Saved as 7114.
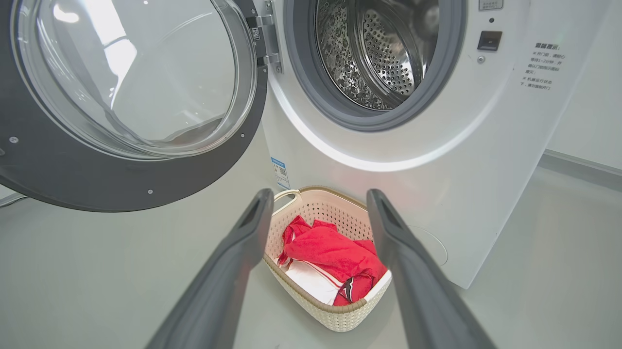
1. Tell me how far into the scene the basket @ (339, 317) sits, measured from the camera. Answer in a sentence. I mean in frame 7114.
Along the camera's viewing axis, the basket @ (339, 317) is 39.7 centimetres out.
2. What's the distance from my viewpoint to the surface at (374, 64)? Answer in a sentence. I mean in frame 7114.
The distance between the lens and the surface at (374, 64) is 42.3 centimetres.
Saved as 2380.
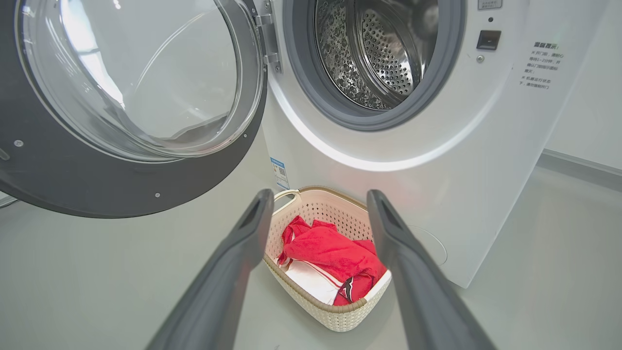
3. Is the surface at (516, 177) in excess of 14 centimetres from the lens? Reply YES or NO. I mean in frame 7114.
YES
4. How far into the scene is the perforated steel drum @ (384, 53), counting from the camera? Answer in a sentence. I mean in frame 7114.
The camera is separated from the perforated steel drum @ (384, 53) by 40.4 centimetres.
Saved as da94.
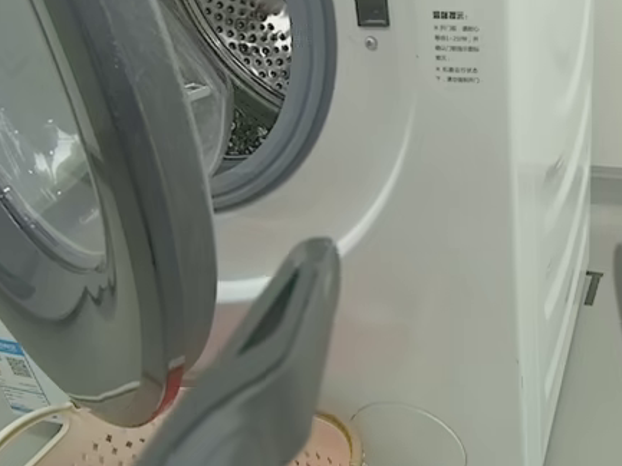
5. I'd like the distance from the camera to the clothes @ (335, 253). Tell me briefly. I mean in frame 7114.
The clothes @ (335, 253) appear at a camera distance of 48.2 centimetres.
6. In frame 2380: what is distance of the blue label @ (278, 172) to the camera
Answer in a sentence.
Looking through the camera, the blue label @ (278, 172) is about 75.3 centimetres away.
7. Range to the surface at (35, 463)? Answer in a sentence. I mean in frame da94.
The z-distance from the camera to the surface at (35, 463) is 65.0 centimetres.
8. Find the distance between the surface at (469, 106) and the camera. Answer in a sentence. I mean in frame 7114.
The camera is separated from the surface at (469, 106) by 32.6 centimetres.
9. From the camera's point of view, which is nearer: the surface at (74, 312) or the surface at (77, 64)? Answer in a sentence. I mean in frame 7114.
In the depth comparison of the surface at (74, 312) and the surface at (77, 64), the closer one is the surface at (77, 64).
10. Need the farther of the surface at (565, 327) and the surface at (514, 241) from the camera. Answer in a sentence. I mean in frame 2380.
Of the surface at (565, 327) and the surface at (514, 241), the more remote from the camera is the surface at (514, 241).
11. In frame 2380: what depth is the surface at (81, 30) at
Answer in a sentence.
Judging by eye, the surface at (81, 30) is 25.6 centimetres from the camera.
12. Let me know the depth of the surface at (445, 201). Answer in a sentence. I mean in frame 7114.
The image puts the surface at (445, 201) at a depth of 40.9 centimetres.
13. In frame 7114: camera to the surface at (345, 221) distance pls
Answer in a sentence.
From the lens, the surface at (345, 221) is about 58.1 centimetres away.
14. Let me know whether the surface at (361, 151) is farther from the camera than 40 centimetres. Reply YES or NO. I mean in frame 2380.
YES
